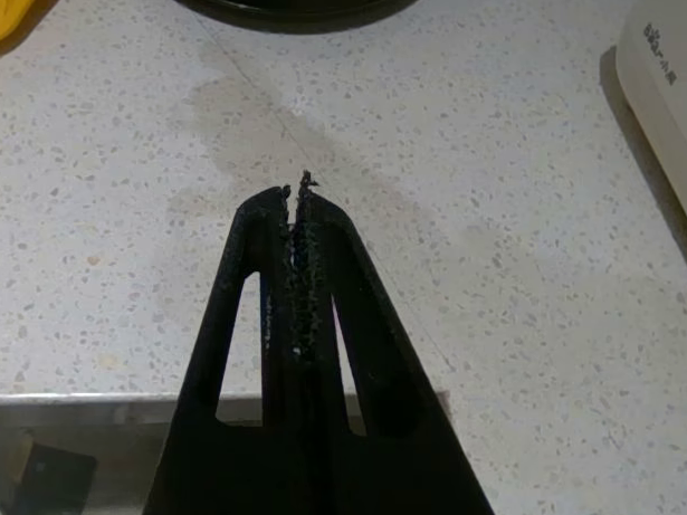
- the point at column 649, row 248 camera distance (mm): 363
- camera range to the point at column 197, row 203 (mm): 314
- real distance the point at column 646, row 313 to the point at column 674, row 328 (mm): 13
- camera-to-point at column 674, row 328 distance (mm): 347
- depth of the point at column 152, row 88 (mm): 336
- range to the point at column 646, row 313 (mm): 347
